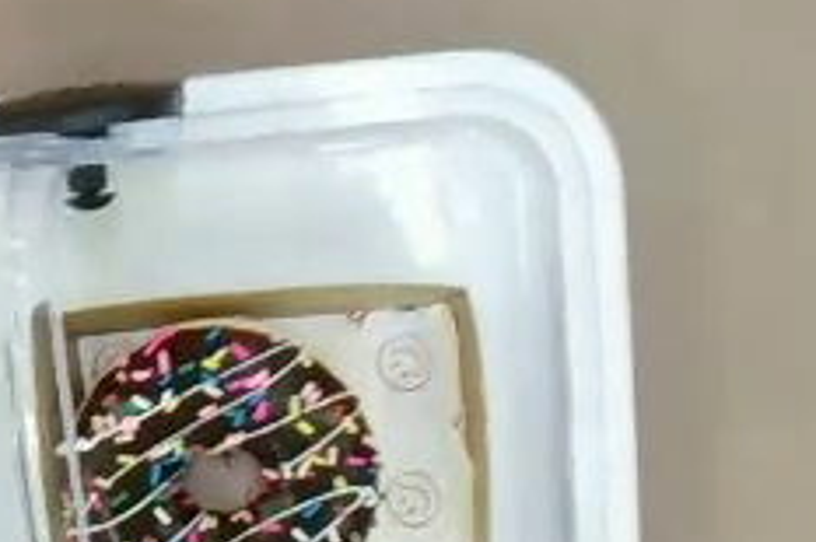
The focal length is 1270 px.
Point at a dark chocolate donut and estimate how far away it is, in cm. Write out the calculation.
Position in the image: (225, 449)
Edge pixels: (82, 473), (376, 473)
Size in pixels = 376 - 82 = 294 px
Physical size ≈ 8.6 cm
Distance from the camera = focal length · physical size / size in pixels = 1270 · 8.6 / 294 = 37.1 cm
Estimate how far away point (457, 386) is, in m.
0.38
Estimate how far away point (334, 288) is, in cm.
36.7
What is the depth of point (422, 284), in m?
0.39
